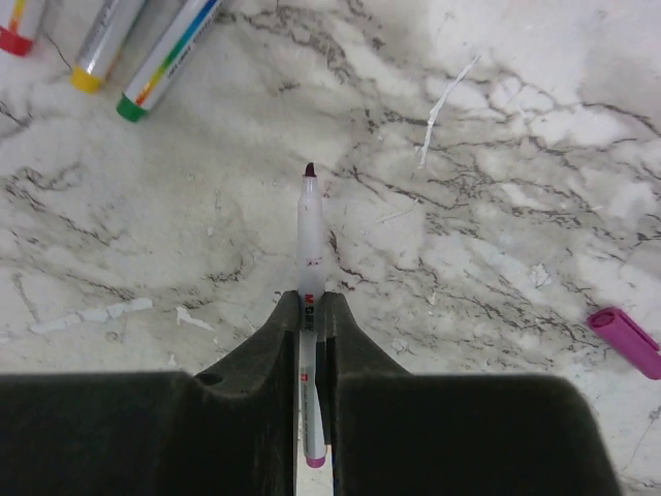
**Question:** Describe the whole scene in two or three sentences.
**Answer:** Seen from above, a black gripper at the bottom of the photo grasps a slim white marker with its dark tip pointing up and away from the gripper. A magenta cap lies by itself on the right, and three markers with red, yellow and green ends sit in the top left corner. Everything is on a light, marble-look surface with grey veins and a few pale scuffs.

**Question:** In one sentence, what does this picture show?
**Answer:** A dark two-fingered gripper holds an uncapped white marker with a dark tip, with a magenta cap and other markers lying nearby.

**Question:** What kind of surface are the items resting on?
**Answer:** They are on a white and grey marble-patterned surface.

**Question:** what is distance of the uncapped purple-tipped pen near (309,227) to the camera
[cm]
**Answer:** 13.3

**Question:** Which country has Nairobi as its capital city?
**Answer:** Nairobi is the capital of Kenya.

